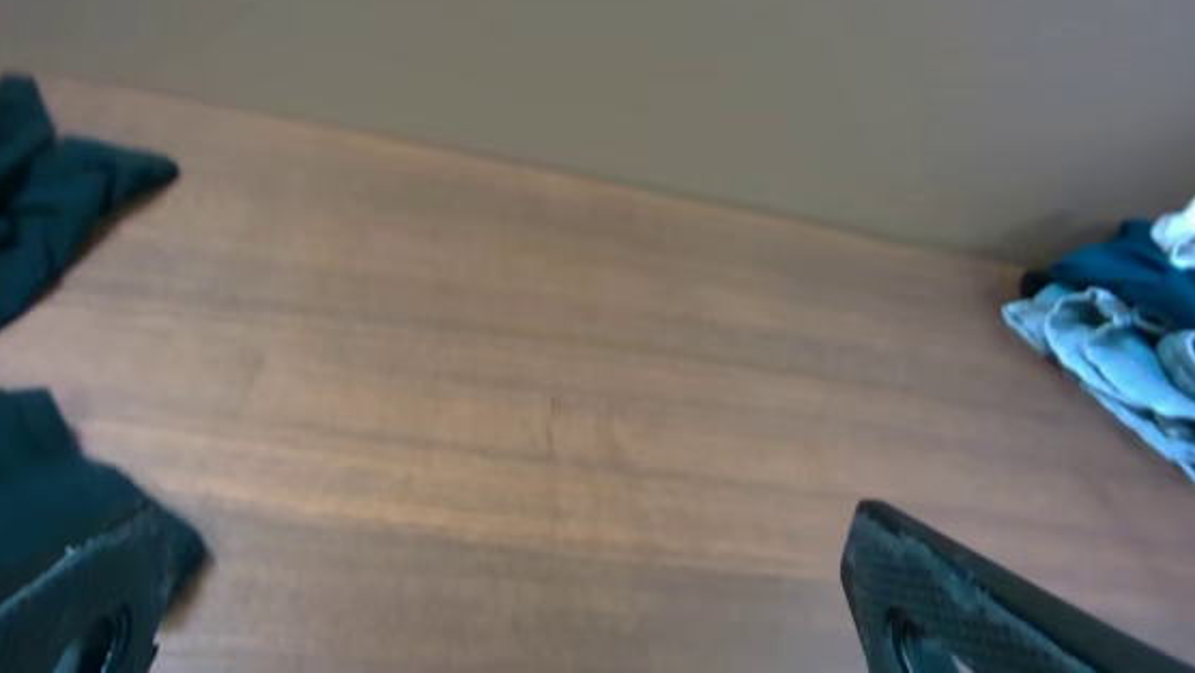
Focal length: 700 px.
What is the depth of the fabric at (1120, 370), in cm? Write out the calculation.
Physical size ~ 7.4 cm
Edges: (1097, 398), (1158, 326)
Size in pixels = sqrt((1158 - 1097)**2 + (398 - 326)**2) = 94 px
Depth = focal length * physical size / size in pixels = 700 * 7.4 / 94 = 55.1 cm
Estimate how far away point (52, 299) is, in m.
0.38
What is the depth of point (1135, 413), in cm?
52.7
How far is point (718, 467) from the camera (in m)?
0.39
